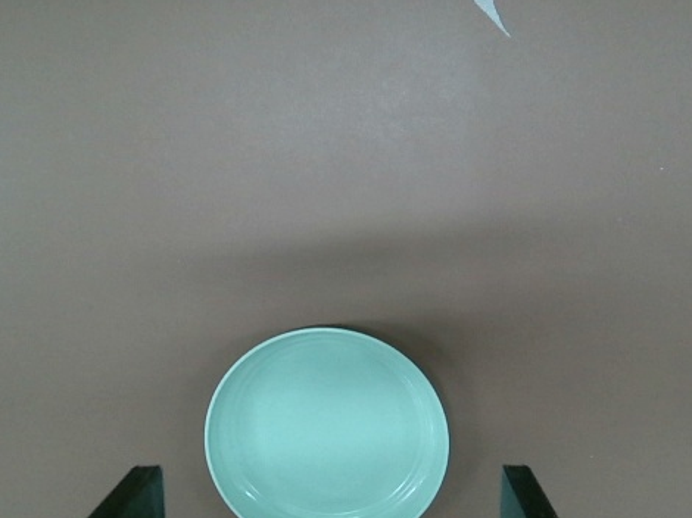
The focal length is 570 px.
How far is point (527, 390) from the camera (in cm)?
47.1
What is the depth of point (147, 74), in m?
0.429
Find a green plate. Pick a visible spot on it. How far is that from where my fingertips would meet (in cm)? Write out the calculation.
Where the fingertips would meet: pixel (333, 478), depth ~ 16.4 cm
Green plate: pixel (327, 443), depth ~ 47.7 cm
Forward = object depth - fingertip depth = 47.7 - 16.4 = 31.3 cm
Right of the fingertips ~ -2.5 cm
Down from the fingertips ~ 8.9 cm
Distance = sqrt(forward**2 + right**2 + down**2) = sqrt(31.3**2 + (-2.5)**2 + 8.9**2) = 32.6 cm
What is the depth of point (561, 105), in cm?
42.8
